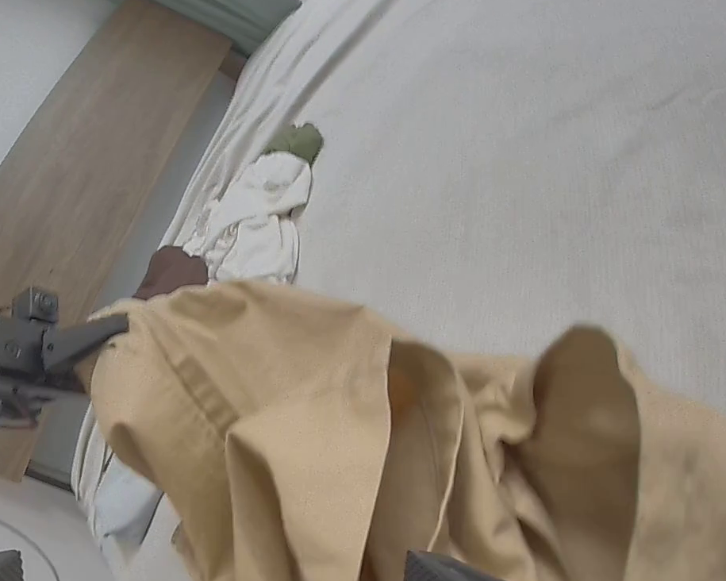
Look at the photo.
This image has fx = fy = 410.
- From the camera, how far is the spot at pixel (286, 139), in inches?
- About 21.0 inches.
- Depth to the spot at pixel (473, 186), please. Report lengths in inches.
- About 11.7 inches.
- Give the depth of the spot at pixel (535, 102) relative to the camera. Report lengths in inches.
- About 11.2 inches.
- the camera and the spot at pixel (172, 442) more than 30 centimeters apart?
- No.
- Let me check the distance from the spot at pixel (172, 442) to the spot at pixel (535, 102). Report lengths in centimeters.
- About 32.0 centimeters.
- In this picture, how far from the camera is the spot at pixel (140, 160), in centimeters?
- About 100.0 centimeters.
